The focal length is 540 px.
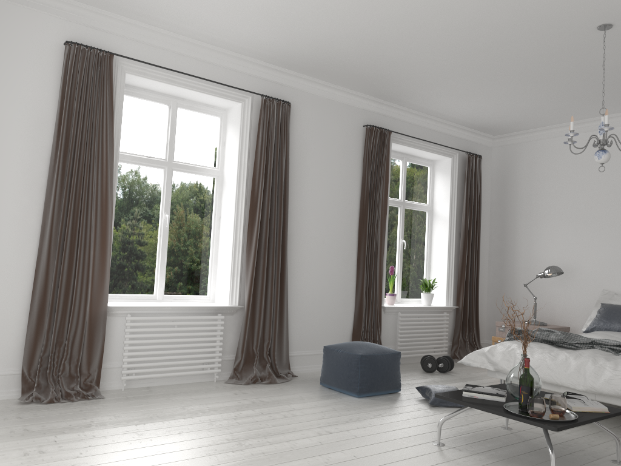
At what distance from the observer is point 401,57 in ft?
16.1

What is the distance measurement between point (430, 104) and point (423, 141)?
585mm

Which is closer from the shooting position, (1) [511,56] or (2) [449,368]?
(1) [511,56]

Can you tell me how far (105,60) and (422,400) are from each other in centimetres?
383

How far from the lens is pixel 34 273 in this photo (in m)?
4.01

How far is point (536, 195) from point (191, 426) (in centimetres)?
536

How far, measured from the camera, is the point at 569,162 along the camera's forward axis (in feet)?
21.8

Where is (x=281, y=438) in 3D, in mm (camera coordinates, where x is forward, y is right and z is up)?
(3345, -179, -1280)

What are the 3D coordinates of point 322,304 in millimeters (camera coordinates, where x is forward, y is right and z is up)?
(5686, 131, -760)

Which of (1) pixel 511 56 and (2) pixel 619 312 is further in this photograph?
(2) pixel 619 312

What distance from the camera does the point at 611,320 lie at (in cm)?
548

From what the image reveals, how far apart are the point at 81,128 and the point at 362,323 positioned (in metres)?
3.43

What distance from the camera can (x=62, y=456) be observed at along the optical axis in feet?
9.35

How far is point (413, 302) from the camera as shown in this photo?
23.0 ft

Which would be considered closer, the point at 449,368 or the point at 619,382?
the point at 619,382

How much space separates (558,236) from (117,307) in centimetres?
522

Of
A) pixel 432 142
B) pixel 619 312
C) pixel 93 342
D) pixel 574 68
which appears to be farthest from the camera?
pixel 432 142

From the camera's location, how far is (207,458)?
9.65 feet

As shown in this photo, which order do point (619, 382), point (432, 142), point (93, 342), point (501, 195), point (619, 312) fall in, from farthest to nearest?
point (501, 195) > point (432, 142) > point (619, 312) > point (93, 342) > point (619, 382)

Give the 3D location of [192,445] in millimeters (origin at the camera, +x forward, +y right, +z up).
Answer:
(3144, -690, -1239)

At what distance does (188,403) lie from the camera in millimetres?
4047

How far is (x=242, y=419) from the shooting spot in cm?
372

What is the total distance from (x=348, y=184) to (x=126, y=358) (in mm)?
2922
